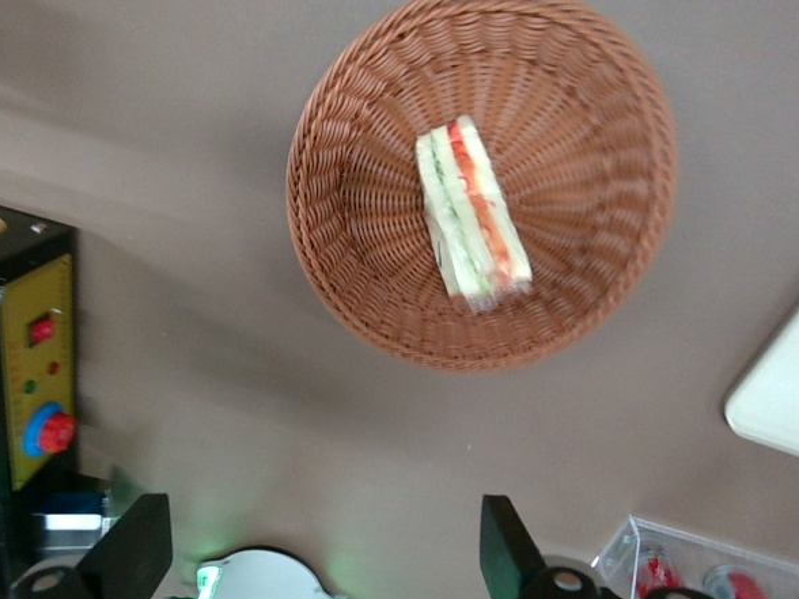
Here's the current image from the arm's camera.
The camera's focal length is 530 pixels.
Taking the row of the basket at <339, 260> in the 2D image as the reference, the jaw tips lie below it.
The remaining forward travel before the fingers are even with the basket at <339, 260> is 315 millimeters.
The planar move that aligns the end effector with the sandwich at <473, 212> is 87 millimeters right and 101 millimeters up.
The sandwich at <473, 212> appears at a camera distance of 373 millimeters.
